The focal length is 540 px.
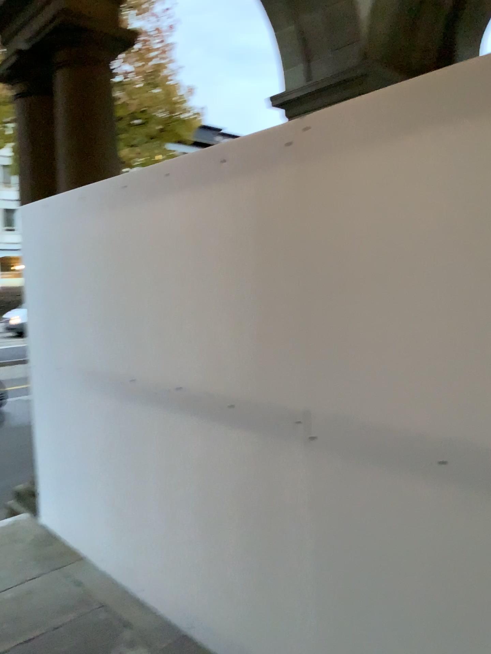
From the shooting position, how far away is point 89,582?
283cm

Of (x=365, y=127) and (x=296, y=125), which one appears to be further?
(x=296, y=125)

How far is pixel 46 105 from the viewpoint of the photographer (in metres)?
3.76

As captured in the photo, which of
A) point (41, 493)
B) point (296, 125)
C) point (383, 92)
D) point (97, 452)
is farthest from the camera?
point (41, 493)

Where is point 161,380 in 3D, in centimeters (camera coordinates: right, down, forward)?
(-39, 29, 256)

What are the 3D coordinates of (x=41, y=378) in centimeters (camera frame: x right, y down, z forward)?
(-138, 40, 368)

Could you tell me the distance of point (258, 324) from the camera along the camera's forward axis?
2.03 meters

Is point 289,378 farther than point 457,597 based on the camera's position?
Yes

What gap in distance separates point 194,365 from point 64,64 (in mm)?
2377

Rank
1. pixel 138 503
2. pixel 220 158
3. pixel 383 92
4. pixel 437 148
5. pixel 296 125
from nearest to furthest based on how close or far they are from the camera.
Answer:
pixel 437 148 < pixel 383 92 < pixel 296 125 < pixel 220 158 < pixel 138 503

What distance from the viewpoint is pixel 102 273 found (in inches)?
114

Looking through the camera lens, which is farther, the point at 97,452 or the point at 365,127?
the point at 97,452

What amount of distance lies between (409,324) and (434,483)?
0.45 m

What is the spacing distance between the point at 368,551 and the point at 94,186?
225 centimetres

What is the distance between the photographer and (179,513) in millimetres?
2523

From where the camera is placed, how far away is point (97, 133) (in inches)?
128

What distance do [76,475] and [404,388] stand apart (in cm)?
248

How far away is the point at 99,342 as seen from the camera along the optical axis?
9.82 feet

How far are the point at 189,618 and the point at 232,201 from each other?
6.13ft

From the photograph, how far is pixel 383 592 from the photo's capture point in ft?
5.53

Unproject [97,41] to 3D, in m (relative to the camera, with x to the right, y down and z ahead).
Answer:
(-0.89, -1.68, 3.26)

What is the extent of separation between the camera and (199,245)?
7.43 ft

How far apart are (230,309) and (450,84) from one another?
110 cm
